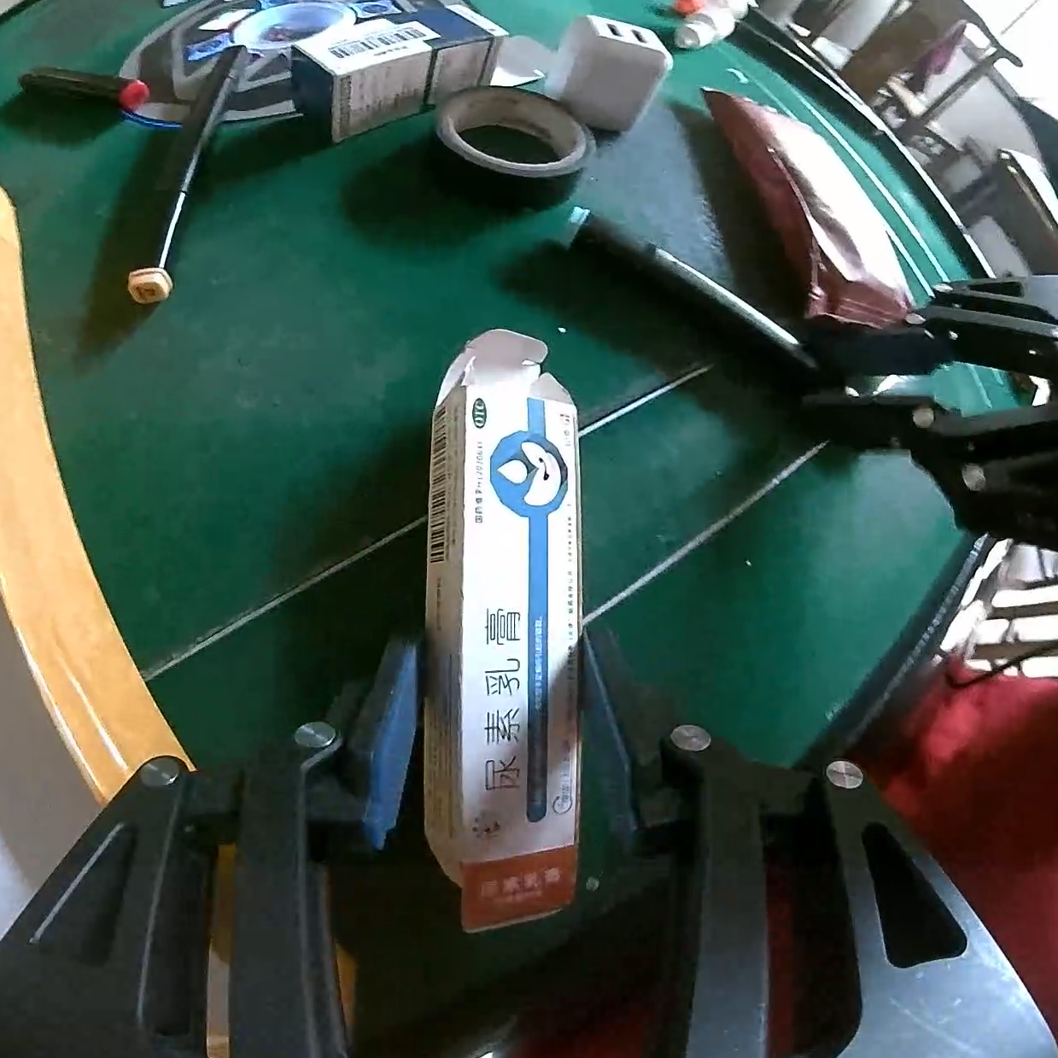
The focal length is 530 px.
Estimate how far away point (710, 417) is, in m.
0.15
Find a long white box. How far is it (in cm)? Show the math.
Location: (502, 607)
Endpoints: (425, 630), (580, 631)
Apparent size = √((580 − 425)² + (631 − 630)²) = 155 px
Physical size ≈ 3.4 cm
Depth = focal length × physical size / apparent size = 530 × 3.4 / 155 = 11.6 cm
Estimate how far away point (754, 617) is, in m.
0.14
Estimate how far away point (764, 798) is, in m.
0.07
